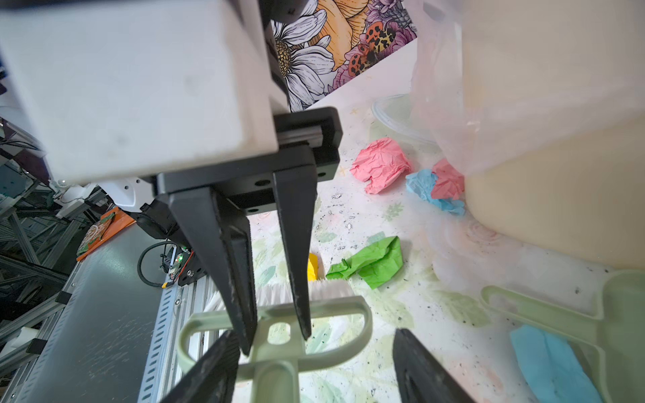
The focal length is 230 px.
Scanning the image right to left, which of the green scrap seen at 377,262 or the handle seen at 576,326 would the arm reach last?
Answer: The green scrap
From the viewpoint of someone standing in front of the camera but facing away from the lens, on which side, right or left, does the green scrap seen at 377,262 sit relative to the handle seen at 576,326?
Answer: Left
If this photo were rotated 180 degrees, which would then sit nearer the bottom edge, the green scrap seen at 377,262 or the handle seen at 576,326?
Answer: The green scrap
If a function returns true when its first argument is nearer the camera, does `check(the green scrap seen at 377,262, the handle seen at 576,326)` return true?
Answer: No
